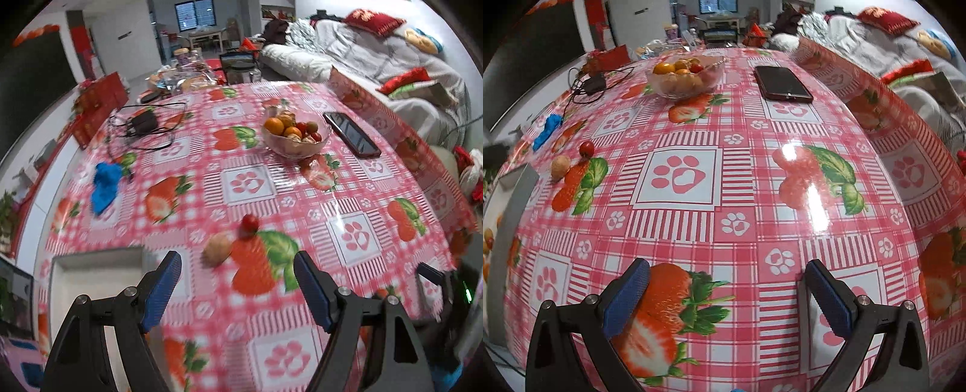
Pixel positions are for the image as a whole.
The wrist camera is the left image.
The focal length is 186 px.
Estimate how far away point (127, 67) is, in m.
2.739
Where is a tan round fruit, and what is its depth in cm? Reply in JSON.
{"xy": [218, 249], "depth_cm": 19.9}
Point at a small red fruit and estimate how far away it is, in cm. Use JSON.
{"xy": [250, 222], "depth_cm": 21.9}
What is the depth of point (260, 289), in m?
0.188
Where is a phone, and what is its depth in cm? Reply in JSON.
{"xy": [351, 134], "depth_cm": 31.9}
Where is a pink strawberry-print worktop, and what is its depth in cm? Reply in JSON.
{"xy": [250, 184], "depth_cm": 27.2}
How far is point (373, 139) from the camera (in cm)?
32.3
